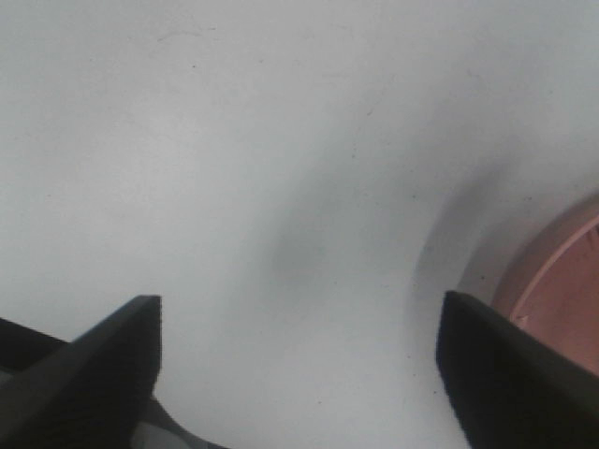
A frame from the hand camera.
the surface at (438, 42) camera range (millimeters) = 235
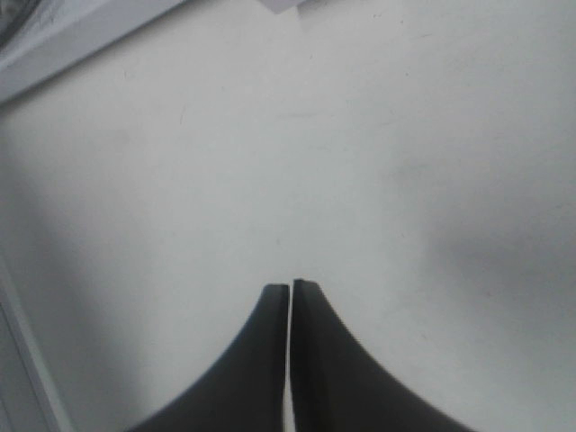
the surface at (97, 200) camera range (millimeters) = 298
